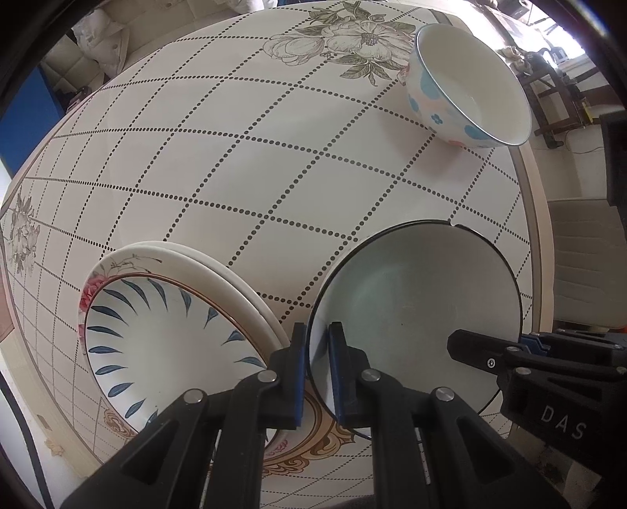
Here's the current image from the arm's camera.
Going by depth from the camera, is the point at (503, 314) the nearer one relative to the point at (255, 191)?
yes
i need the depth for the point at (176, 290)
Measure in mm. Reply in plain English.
The depth of the point at (176, 290) is 139 millimetres.
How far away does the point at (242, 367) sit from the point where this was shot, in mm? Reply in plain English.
The point at (242, 367) has a depth from the camera of 159 millimetres.
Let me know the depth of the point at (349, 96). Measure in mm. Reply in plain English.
As far as I can tell, the point at (349, 96) is 160 millimetres from the camera.
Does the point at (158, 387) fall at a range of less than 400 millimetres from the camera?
yes
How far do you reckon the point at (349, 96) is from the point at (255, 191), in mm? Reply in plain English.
Straight-line distance, the point at (349, 96) to the point at (255, 191): 112 millimetres.
